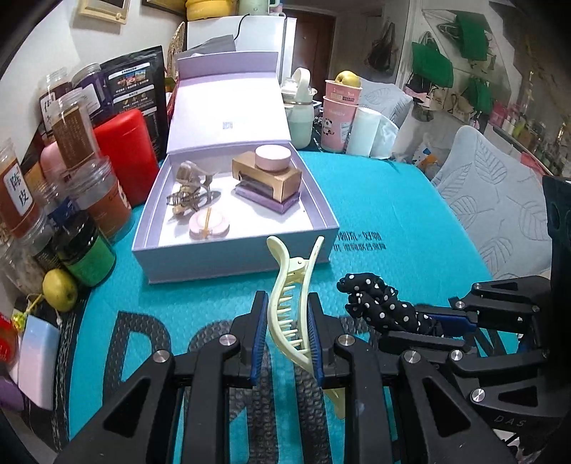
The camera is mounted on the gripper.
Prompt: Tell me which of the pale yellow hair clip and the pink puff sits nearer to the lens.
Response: pale yellow hair clip

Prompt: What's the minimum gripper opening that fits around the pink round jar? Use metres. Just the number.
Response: 0.047

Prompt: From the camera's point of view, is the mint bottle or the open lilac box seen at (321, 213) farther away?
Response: mint bottle

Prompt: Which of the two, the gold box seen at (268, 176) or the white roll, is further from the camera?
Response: white roll

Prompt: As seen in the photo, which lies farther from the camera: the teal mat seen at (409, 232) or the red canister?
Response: teal mat

